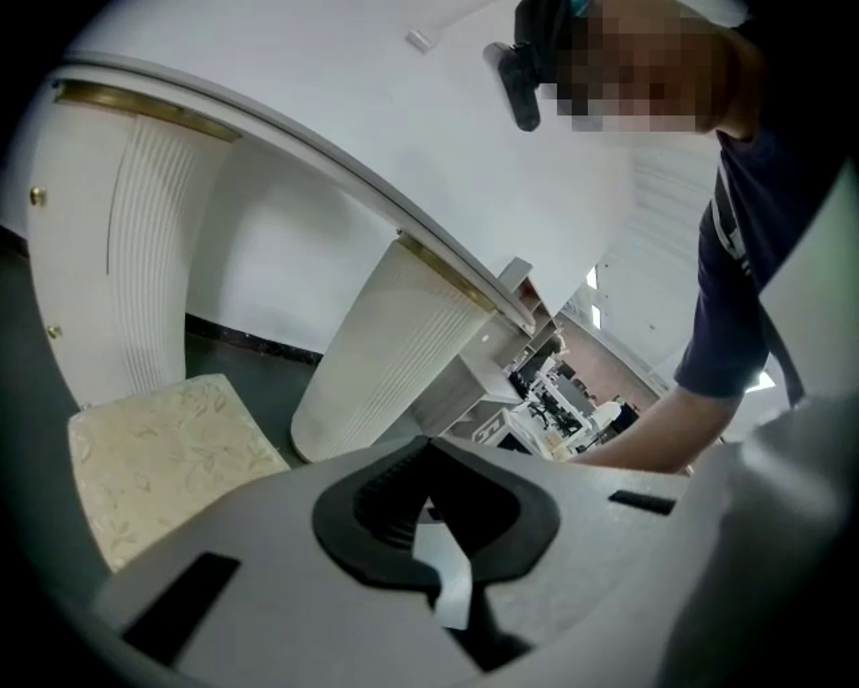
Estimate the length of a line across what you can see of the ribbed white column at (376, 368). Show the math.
Actual size ≈ 24.0 cm
Edge pixels: (336, 338), (414, 398)
Apparent size = sqrt((414 - 336)^2 + (398 - 338)^2) = 98 px
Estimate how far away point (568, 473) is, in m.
0.06
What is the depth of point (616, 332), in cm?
379.8
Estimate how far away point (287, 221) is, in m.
0.51
